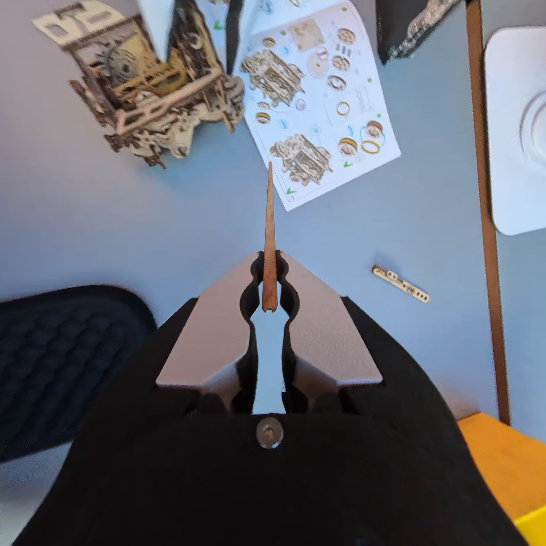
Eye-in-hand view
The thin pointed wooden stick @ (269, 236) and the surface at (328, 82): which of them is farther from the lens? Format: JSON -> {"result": "surface at (328, 82)"}
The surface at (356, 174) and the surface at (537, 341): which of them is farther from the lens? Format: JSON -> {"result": "surface at (537, 341)"}
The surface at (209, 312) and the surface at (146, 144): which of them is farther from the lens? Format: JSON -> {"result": "surface at (146, 144)"}
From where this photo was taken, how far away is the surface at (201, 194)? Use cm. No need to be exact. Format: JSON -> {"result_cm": 21}
